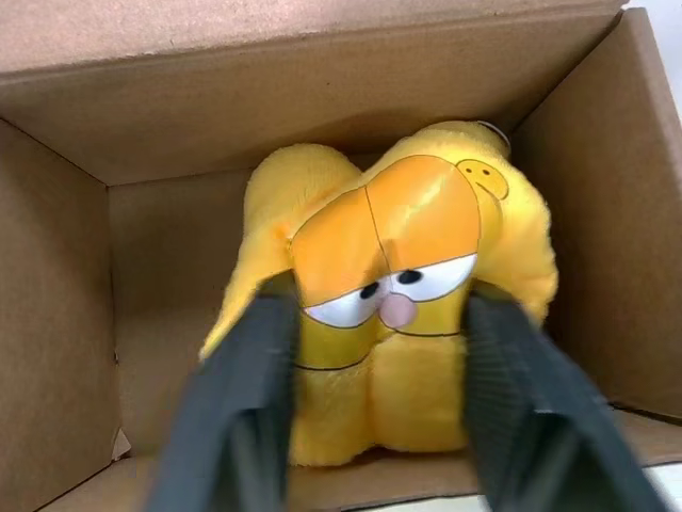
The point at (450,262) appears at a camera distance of 8.5 cm.
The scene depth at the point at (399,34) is 8.8 cm.
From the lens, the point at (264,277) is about 9.6 cm away.
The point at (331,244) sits 8.8 cm from the camera.
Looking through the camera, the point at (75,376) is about 12.5 cm away.
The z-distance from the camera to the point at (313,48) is 8.9 cm.
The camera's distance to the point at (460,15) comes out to 8.6 cm.
